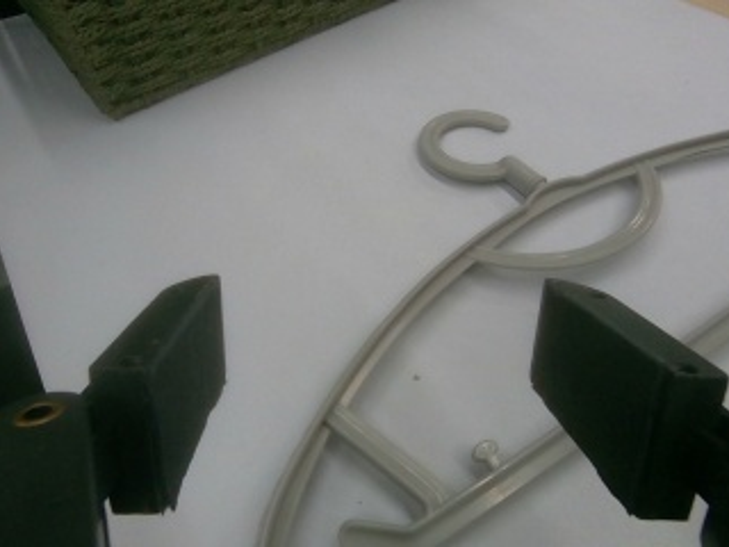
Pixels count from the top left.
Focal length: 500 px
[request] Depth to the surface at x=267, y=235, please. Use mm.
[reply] approx. 257 millimetres
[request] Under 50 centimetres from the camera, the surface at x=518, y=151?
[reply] yep
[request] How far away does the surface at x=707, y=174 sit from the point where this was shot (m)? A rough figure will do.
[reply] approx. 0.28 metres
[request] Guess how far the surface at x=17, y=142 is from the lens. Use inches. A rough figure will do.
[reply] approx. 12 inches
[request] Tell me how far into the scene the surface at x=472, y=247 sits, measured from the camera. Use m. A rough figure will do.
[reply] approx. 0.24 metres
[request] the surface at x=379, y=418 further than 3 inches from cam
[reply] yep
